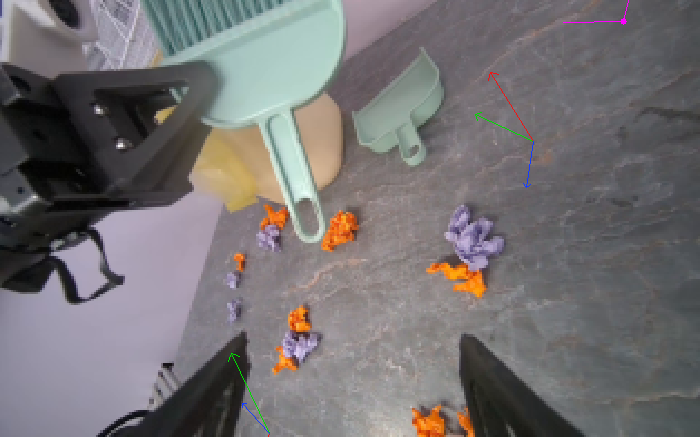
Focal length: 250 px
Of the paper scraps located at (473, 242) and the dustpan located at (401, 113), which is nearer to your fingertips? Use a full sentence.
Given the paper scraps located at (473, 242) and the dustpan located at (401, 113), the closer one to the gripper is the paper scraps.
